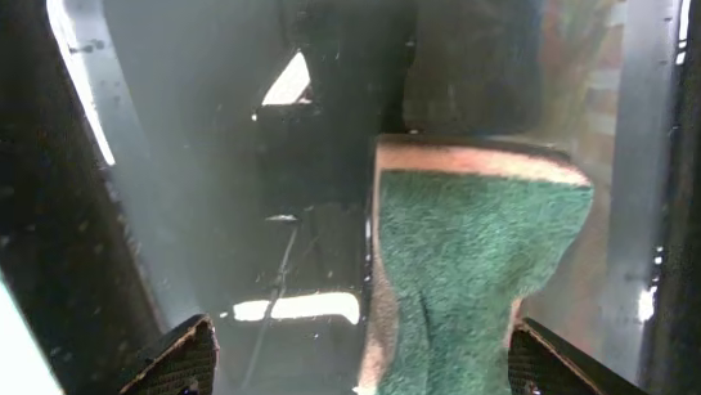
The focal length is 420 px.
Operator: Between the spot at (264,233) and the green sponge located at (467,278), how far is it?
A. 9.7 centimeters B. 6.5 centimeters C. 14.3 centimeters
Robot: B
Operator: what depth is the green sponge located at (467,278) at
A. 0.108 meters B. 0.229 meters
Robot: A
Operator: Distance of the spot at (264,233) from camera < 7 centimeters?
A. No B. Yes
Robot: A
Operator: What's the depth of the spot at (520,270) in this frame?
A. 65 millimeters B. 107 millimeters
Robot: B
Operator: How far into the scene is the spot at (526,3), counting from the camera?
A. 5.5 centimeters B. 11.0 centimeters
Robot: B
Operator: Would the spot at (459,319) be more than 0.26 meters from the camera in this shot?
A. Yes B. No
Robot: B
